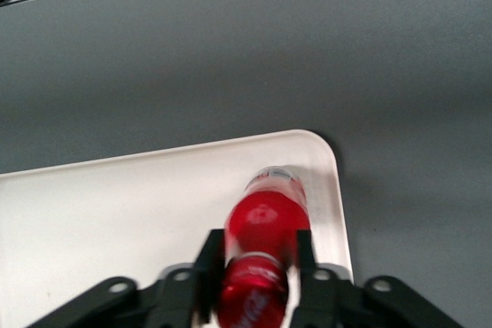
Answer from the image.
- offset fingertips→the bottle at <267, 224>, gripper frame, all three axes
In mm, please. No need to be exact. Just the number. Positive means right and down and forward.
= 6, -12, -1
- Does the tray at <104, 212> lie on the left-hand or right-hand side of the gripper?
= left
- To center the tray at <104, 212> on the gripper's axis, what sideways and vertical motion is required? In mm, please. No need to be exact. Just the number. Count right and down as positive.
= -160, 49
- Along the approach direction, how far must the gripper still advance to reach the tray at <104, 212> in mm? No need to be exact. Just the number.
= 173
